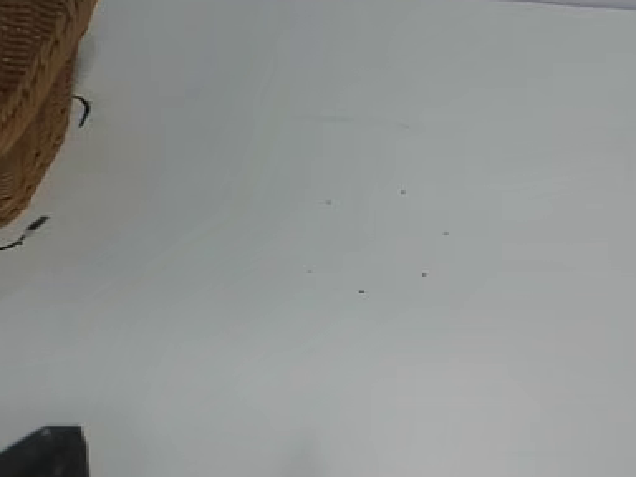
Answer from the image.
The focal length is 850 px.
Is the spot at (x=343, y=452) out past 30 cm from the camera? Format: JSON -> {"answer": true}
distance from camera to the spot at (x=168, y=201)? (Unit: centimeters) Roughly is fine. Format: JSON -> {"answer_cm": 52}
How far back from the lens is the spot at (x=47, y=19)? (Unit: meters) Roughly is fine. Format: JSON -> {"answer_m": 0.57}
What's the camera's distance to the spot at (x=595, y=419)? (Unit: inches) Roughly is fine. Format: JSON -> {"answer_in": 16}
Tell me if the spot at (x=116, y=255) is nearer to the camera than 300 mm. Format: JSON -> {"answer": false}
